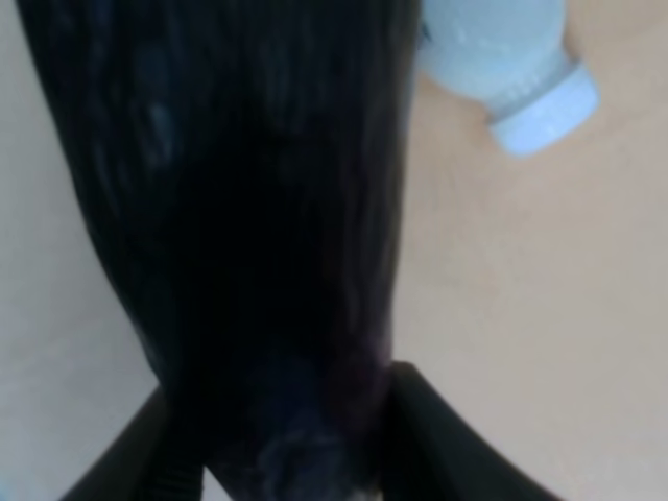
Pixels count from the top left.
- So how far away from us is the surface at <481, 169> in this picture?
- 0.279 m.
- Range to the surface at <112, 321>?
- 0.288 m.
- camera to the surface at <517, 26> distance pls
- 0.220 m.
